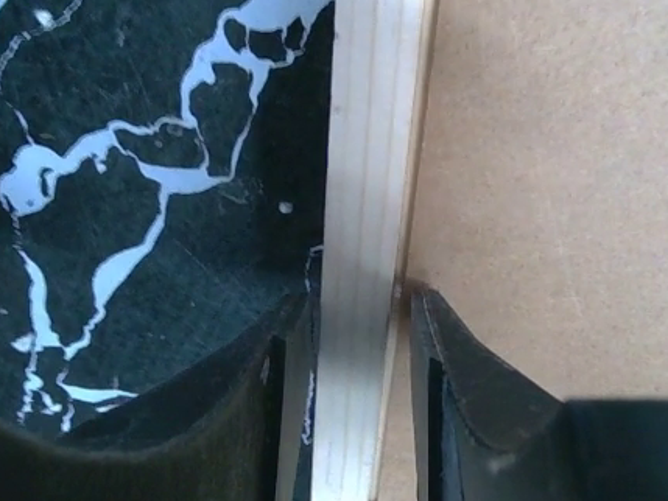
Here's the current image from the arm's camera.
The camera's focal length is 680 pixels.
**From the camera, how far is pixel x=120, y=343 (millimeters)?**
181mm.

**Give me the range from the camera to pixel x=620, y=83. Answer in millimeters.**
It's roughly 119mm from the lens.

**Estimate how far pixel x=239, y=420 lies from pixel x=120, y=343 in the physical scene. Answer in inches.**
Roughly 4.0in in a straight line.

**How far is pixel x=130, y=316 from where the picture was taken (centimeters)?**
About 17.6cm.

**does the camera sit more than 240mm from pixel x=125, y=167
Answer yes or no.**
No.

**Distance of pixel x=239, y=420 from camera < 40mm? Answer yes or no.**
No.

